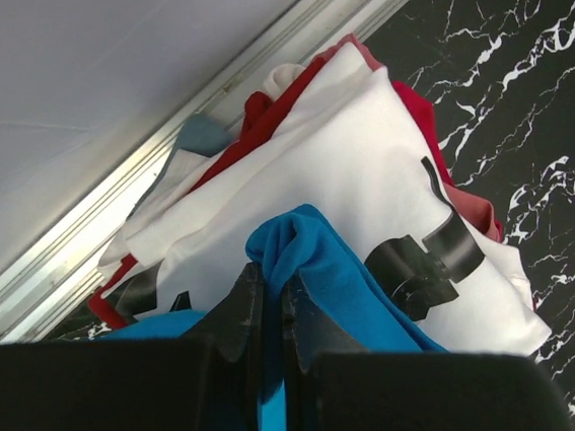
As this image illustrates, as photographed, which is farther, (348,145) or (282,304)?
(348,145)

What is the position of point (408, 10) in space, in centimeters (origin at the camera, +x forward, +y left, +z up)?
(33.1, -10.0, 17.1)

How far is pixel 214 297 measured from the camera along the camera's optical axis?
0.238 metres

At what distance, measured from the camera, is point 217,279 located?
0.235 m

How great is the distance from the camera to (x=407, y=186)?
244 mm

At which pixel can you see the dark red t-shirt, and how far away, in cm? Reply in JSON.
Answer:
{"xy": [260, 119], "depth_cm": 23.8}

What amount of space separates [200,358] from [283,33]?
363 millimetres

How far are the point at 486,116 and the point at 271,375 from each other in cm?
34.9

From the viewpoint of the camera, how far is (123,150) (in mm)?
327

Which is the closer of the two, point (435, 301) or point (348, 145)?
point (348, 145)

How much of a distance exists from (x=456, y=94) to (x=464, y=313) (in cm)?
20.1

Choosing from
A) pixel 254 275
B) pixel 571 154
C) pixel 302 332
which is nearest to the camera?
pixel 302 332

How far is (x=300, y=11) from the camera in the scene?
35.0cm

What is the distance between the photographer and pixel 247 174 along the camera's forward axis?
0.741 feet

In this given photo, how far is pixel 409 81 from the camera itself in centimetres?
34.4

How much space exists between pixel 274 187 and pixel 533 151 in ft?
0.988

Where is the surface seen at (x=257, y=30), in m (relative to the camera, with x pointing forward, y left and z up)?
(0.334, 0.026, 0.156)

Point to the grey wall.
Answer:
(106,95)

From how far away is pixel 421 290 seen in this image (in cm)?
25.6
